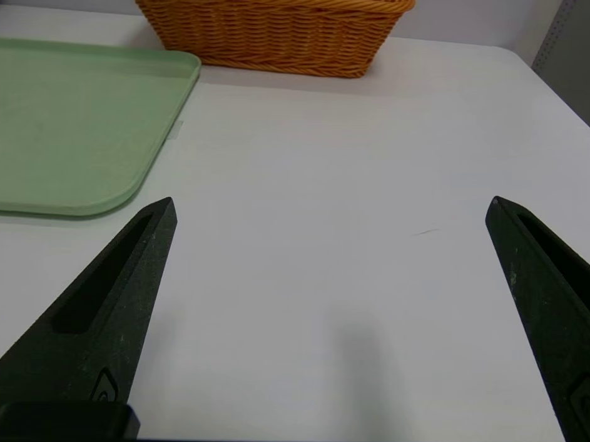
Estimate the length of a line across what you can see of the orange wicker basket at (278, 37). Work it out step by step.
Real size ≈ 23.9 cm
Opposite edges: (159, 39), (385, 39)
Size in the image = 385 - 159 = 226 px
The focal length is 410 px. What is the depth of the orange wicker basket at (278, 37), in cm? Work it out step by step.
Distance from the camera = focal length · real size / size in the image = 410 · 23.9 / 226 = 43.4 cm
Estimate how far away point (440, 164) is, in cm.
34.0
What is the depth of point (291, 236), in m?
0.263
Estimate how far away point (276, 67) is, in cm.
45.0
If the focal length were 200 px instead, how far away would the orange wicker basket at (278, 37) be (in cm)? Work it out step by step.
Distance from the camera = focal length · real size / size in the image = 200 · 23.9 / 226 = 21.2 cm
